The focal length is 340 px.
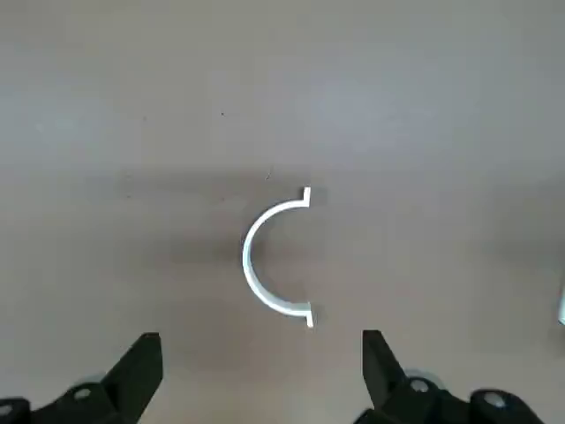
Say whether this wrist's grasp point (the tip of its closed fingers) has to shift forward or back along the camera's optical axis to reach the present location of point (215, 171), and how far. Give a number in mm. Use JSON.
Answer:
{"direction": "forward", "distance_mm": 303}

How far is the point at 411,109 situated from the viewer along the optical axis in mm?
433

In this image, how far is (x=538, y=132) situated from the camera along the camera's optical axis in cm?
43.2

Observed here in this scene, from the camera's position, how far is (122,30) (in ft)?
1.410

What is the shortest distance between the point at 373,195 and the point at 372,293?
0.454ft

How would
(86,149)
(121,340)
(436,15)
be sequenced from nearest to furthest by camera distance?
(436,15), (86,149), (121,340)

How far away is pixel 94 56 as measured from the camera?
0.437 metres

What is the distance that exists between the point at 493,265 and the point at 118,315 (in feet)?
1.760

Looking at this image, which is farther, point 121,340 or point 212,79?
point 121,340

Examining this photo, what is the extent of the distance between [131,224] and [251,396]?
12.19 inches

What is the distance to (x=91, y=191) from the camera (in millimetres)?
468

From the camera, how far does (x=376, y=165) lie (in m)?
0.448

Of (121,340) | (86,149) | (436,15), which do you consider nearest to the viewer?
(436,15)

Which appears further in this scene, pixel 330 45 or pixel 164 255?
pixel 164 255

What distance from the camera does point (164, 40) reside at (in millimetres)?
430

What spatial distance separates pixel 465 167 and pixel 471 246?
0.109 meters

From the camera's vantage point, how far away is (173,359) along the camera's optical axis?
1.667ft

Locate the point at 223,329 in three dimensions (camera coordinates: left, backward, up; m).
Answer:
(0.087, -0.497, -0.170)

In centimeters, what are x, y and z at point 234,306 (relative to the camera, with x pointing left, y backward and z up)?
(7.1, -49.0, -13.4)

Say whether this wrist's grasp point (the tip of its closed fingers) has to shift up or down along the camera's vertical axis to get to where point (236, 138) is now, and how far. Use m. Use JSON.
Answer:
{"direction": "up", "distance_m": 0.153}

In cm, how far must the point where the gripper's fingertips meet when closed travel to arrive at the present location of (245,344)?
37.4

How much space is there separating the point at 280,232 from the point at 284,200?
0.149 ft

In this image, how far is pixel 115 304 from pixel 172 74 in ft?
1.093

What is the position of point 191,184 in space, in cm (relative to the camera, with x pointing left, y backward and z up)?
(12.5, -46.3, 4.0)

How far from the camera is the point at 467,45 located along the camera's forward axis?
1.367 ft

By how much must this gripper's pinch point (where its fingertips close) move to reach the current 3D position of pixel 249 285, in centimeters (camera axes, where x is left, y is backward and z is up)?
(4.0, -32.6, -4.7)

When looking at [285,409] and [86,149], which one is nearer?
[86,149]
